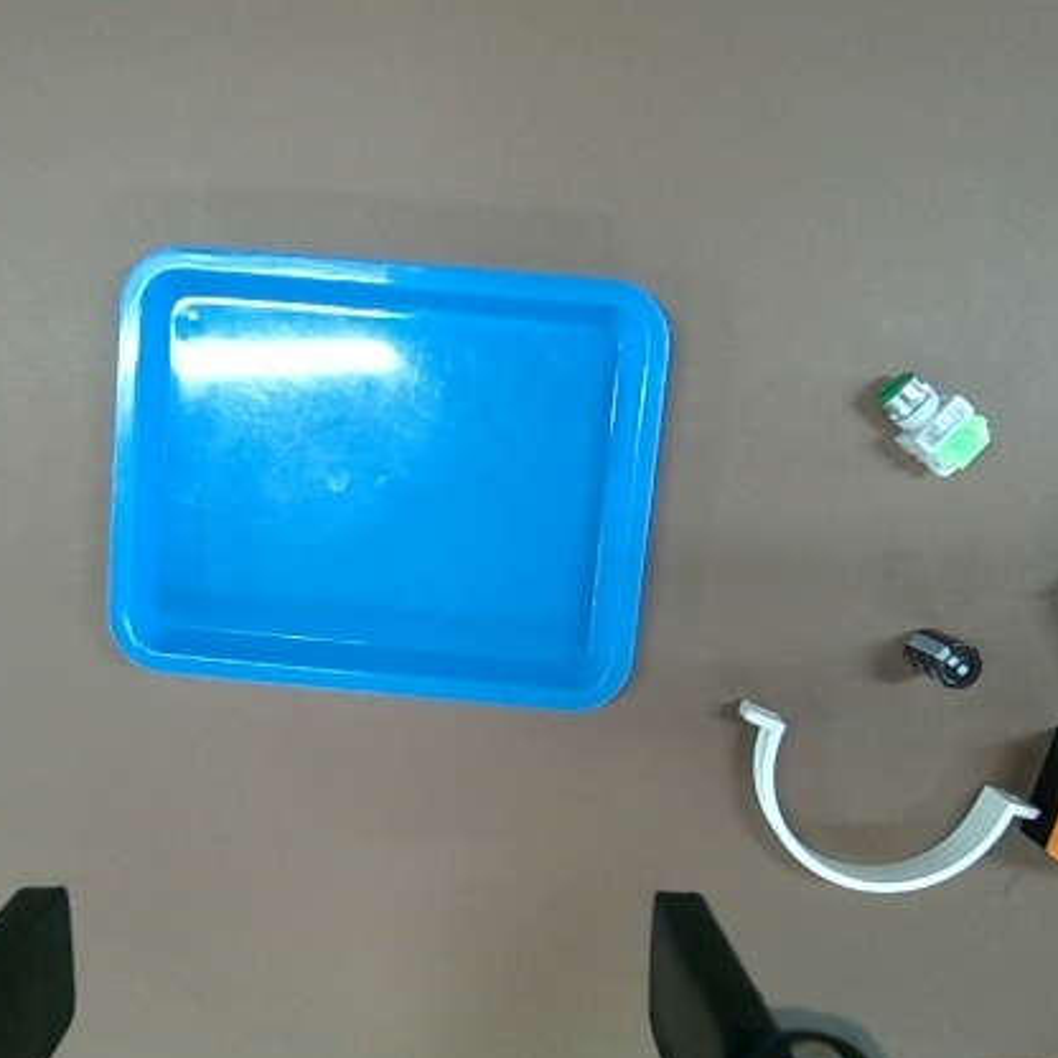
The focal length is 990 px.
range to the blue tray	63.0 centimeters.
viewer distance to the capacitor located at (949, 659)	58.5 centimeters.
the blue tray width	33.3 centimeters.
